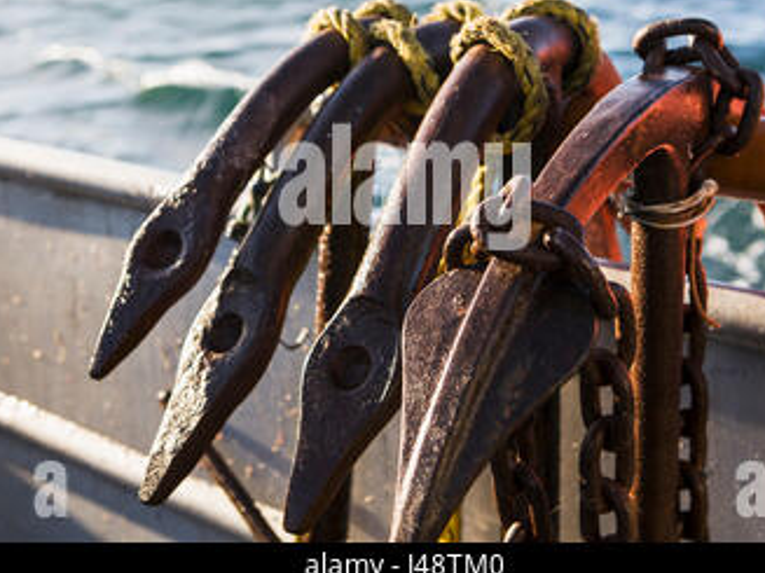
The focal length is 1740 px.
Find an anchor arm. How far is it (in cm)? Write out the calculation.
Location: (403, 272)
Edge pixels: (286, 525), (539, 19)
Span in pixels = √((539 - 286)² + (525 - 19)²) = 566 px
Physical span ≈ 43.2 cm
Distance from the camera = focal length · physical span / span in pixels = 1740 · 43.2 / 566 = 132.8 cm
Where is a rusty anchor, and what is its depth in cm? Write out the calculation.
Location: (518, 286)
Edge pixels: (391, 534), (686, 57)
Span in pixels = √((686 - 391)² + (534 - 57)²) = 561 px
Physical span ≈ 38.9 cm
Distance from the camera = focal length · physical span / span in pixels = 1740 · 38.9 / 561 = 120.7 cm
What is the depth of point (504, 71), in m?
1.45
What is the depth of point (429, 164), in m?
1.40
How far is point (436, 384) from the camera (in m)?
1.20
